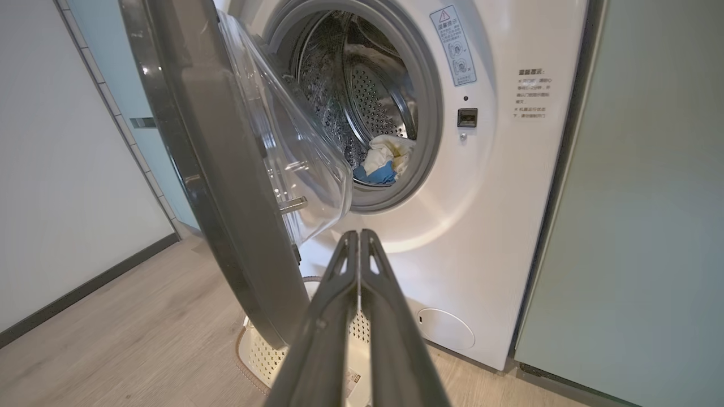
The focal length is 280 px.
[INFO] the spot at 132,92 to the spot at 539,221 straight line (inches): 39.1
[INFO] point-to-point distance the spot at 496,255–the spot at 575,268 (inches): 3.5
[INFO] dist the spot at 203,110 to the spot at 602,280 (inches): 16.6
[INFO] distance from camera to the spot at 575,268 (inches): 12.6
